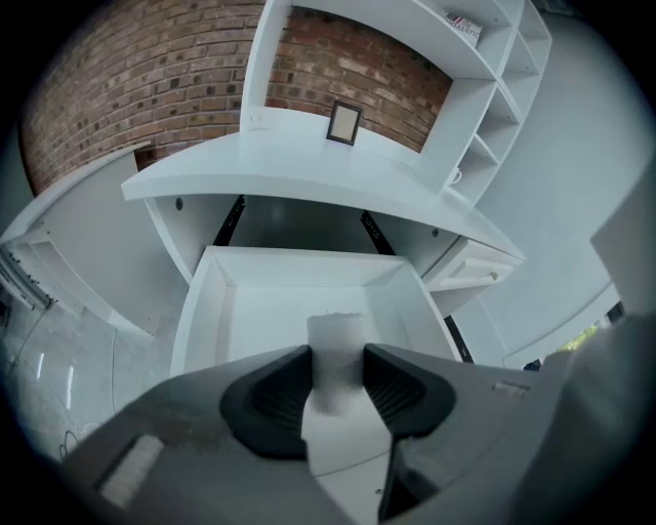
1. How far from the camera would you say the open white desk drawer at [306, 258] is?
20.4 cm
2. Depth to the spot at [335, 333], please.
9.1 cm
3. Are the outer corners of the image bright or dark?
Dark
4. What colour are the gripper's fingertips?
The gripper's fingertips are black.
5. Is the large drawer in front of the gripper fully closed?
No, it is open.
